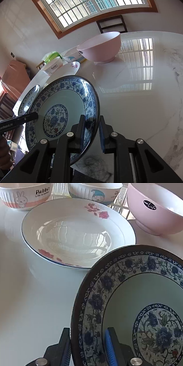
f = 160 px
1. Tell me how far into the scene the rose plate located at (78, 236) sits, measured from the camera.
About 24.8cm.
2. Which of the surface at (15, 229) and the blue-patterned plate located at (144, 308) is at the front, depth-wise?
The blue-patterned plate located at (144, 308).
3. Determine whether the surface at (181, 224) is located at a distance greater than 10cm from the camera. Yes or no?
Yes.
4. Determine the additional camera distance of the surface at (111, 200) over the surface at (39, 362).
About 22.2cm.
